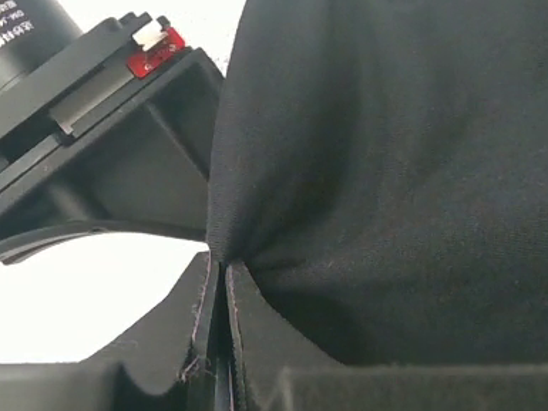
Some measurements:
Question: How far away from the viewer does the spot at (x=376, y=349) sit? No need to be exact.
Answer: 17 centimeters.

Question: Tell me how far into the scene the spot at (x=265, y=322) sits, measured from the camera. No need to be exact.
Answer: 10 centimeters.

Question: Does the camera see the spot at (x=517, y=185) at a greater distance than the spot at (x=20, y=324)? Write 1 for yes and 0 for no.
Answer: 0

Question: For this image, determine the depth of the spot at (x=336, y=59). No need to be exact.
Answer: 17 centimeters.

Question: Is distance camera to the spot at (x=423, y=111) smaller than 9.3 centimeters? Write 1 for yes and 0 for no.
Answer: 0

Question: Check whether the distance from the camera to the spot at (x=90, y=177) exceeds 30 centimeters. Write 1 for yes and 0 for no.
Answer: 0

